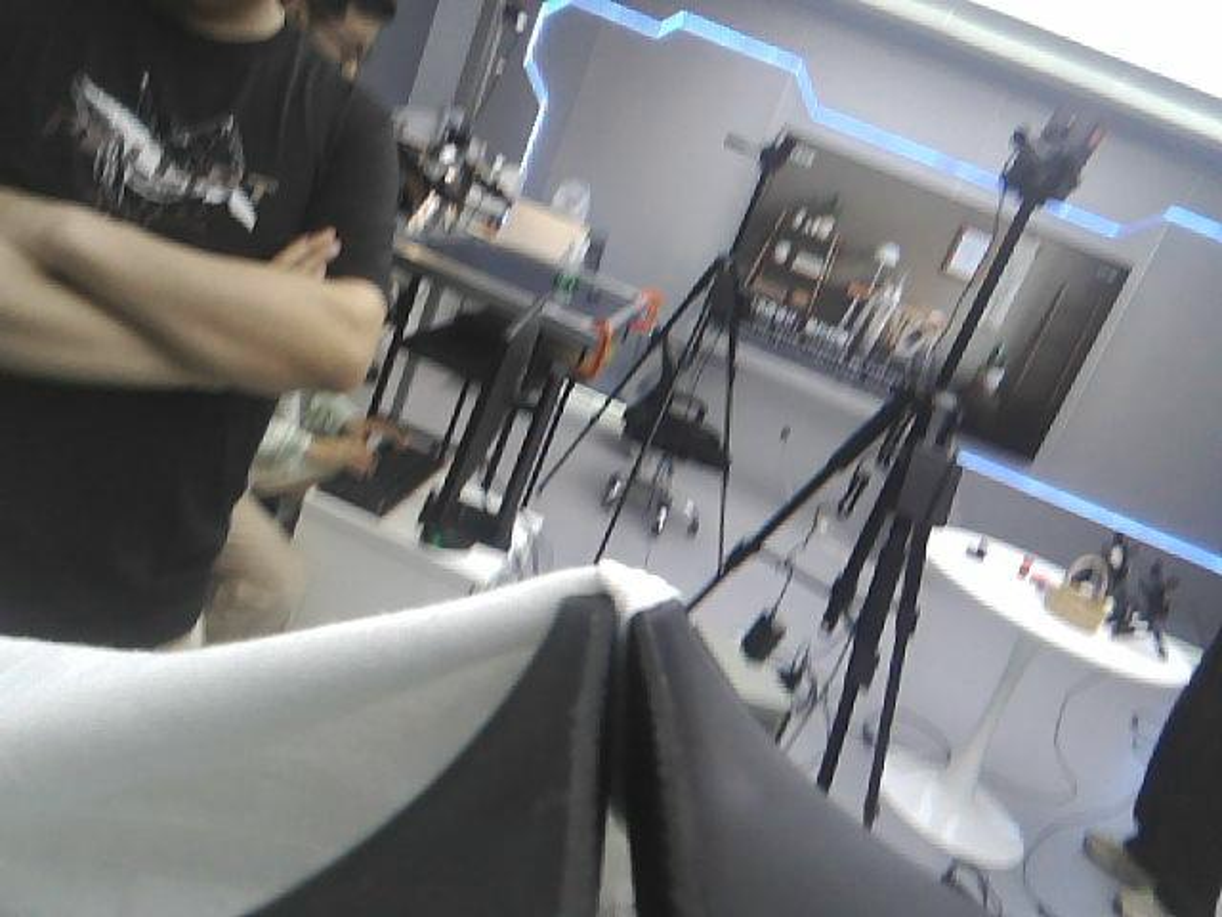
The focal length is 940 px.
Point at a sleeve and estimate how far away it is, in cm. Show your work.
Pixel: (354, 201)
Opposite edges: (322, 184), (396, 191)
Size in pixels = sqrt((396 - 322)^2 + (191 - 184)^2) = 74 px
Actual size: about 6.5 cm
Depth = focal length * actual size / size in pixels = 940 * 6.5 / 74 = 82.6 cm
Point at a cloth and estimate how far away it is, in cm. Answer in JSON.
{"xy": [1177, 841], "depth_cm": 276.6}
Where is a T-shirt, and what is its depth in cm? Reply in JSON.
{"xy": [231, 148], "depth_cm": 72.1}
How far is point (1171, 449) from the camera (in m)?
4.778
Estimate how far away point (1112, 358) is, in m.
4.764
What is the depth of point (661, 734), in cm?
8.6
